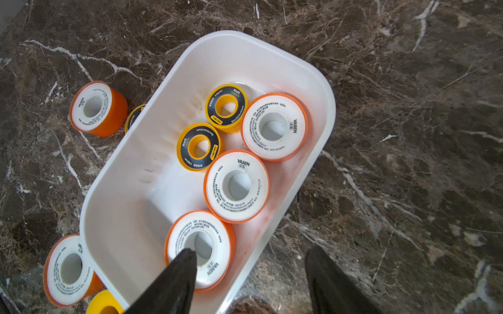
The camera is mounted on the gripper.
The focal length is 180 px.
How far is the fingertip position from the sealing tape at <242, 166>? (Unit: centimeters) Digits only.
Answer:
10.2
